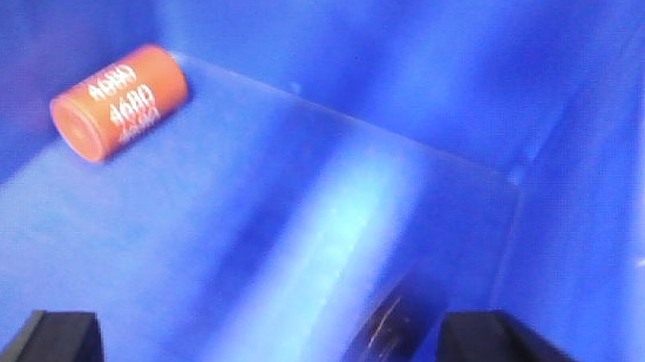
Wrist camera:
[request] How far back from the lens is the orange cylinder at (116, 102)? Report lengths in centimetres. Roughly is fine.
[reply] 39 centimetres
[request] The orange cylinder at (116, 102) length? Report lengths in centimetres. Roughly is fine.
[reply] 9 centimetres
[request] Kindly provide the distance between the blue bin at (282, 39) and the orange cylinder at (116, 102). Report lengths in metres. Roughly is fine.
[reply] 0.12 metres
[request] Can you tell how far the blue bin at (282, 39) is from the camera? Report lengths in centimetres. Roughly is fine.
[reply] 41 centimetres
